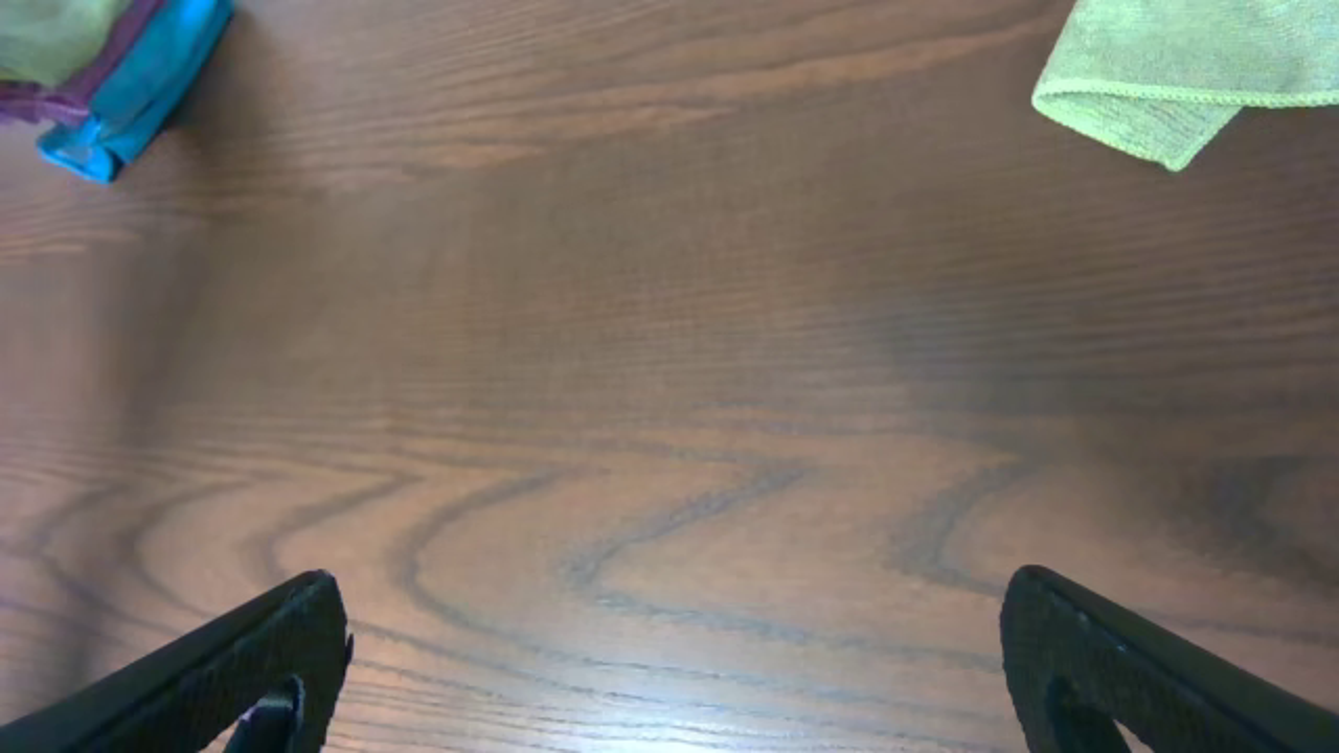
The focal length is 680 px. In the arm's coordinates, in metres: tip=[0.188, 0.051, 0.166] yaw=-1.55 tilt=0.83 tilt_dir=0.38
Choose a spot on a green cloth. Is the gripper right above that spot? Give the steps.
Green cloth: at (1160, 63)
Spot straight below the gripper: (839, 614)
Error right in the image ≈ 0.141 m
Error up in the image ≈ 0.203 m
Image right, in the arm's axes = (cos(yaw), sin(yaw)) = (cos(-1.55), sin(-1.55)) = (0.021, -1.000)
Image up, in the arm's axes = (-sin(yaw), cos(yaw)) = (1.000, 0.021)
Move = error right · image right + error up · image up = 0.141 · (0.021, -1.000) + 0.203 · (1.000, 0.021) = (0.206, -0.137) m
New position = tip + move = (0.188, 0.051) + (0.206, -0.137) = (0.394, -0.086) m
Length of the move = √(0.206² + (-0.137)²) = 0.247 m
Lined up (within 0.02 m)? 0.247 ≥ 0.02, so no
